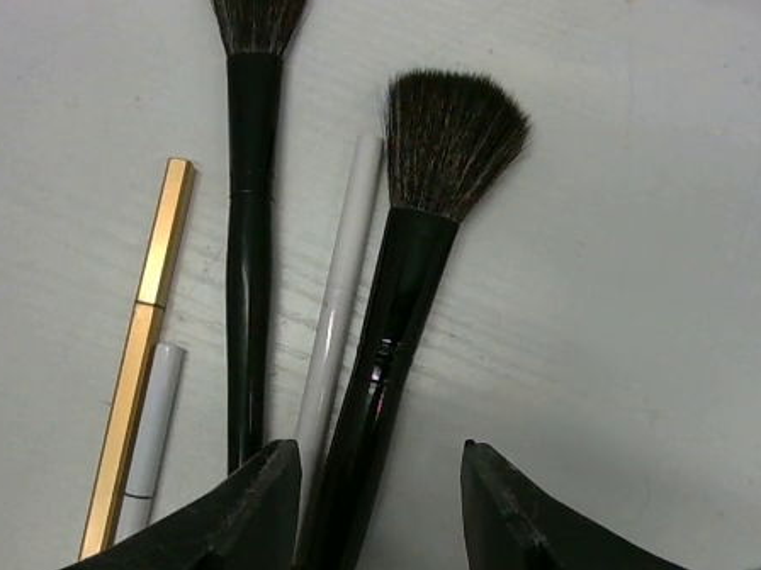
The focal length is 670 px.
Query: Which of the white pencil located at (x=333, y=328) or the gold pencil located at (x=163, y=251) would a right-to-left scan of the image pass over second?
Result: The gold pencil
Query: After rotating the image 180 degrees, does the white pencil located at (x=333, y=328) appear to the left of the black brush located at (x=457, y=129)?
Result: No
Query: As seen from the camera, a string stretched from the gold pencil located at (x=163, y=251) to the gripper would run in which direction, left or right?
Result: Right
